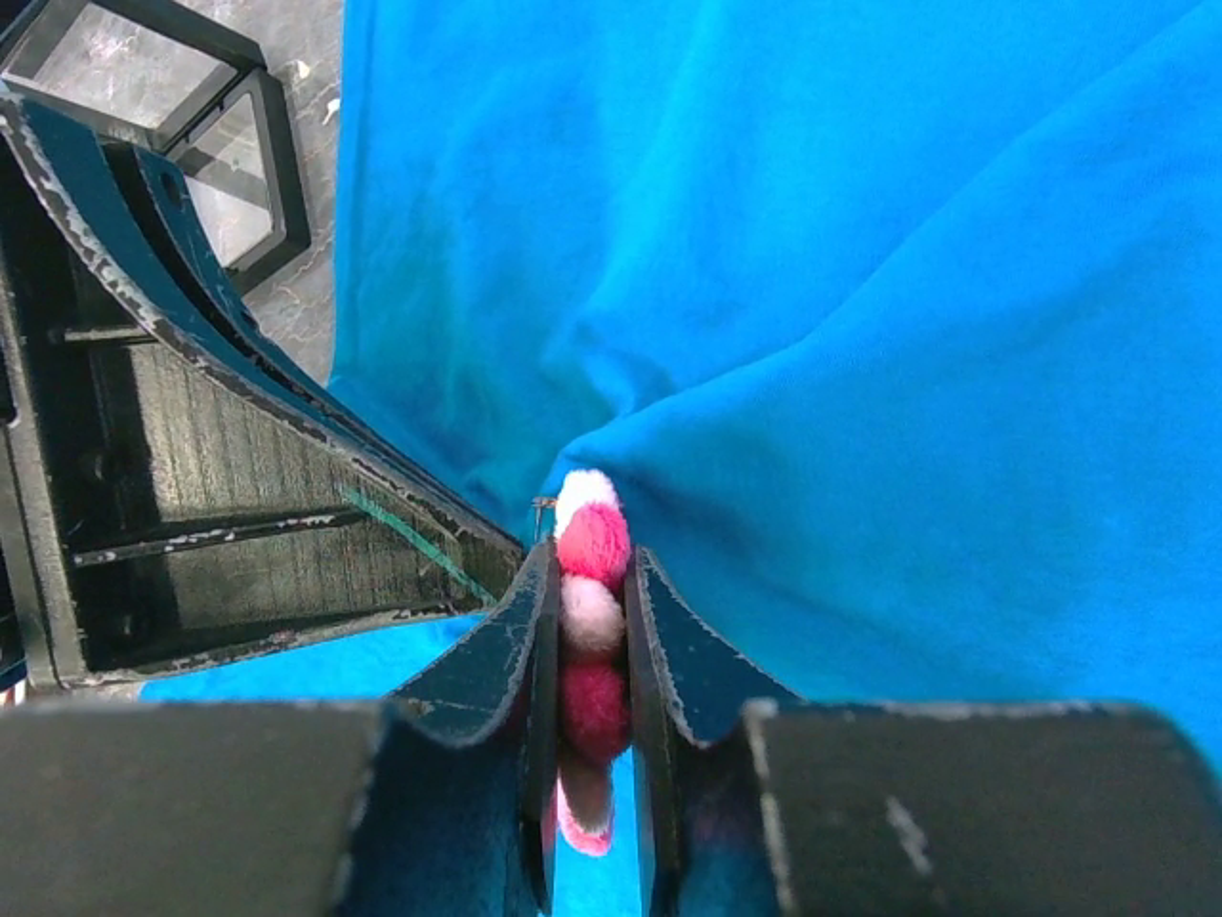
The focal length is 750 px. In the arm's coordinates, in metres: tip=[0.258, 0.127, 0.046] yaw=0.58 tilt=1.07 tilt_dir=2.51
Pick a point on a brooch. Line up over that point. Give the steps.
Brooch: at (592, 539)
Where the gripper would land: (670, 559)
Gap right in the image ≈ 0.008 m (measured in the arm's xy plane; from this camera angle, the point appears left of the landing spot)
Gap up in the image ≈ 0.005 m
Image right, in the arm's axes = (cos(yaw), sin(yaw)) = (cos(0.58), sin(0.58)) = (0.836, 0.548)
Image up, in the arm's axes = (-sin(yaw), cos(yaw)) = (-0.548, 0.836)
Move = gap right × image right + gap up × image up = 0.008 × (0.836, 0.548) + 0.005 × (-0.548, 0.836) = (0.004, 0.009) m
Goal = tip + move = (0.258, 0.127) + (0.004, 0.009) = (0.262, 0.136) m
Length of the move = √(0.004² + 0.009²) = 0.010 m
Lined up before moving (within 0.02 m)? 0.010 < 0.02, so yes
